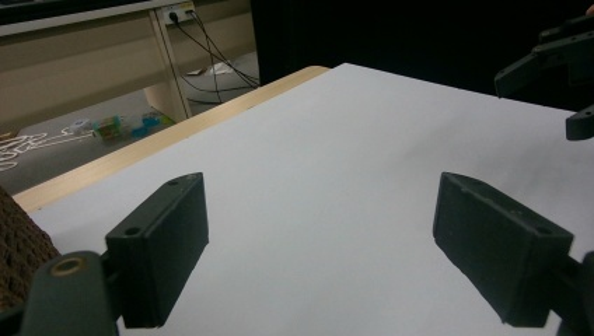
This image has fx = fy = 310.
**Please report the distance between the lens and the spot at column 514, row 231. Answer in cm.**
6.9 centimetres

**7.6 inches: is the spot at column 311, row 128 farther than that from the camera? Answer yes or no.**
yes

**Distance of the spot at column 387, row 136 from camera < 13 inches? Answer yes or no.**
no

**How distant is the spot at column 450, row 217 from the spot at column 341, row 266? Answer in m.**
0.192 metres

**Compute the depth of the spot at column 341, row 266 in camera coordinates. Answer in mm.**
269 millimetres

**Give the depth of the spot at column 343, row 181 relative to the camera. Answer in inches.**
14.1 inches

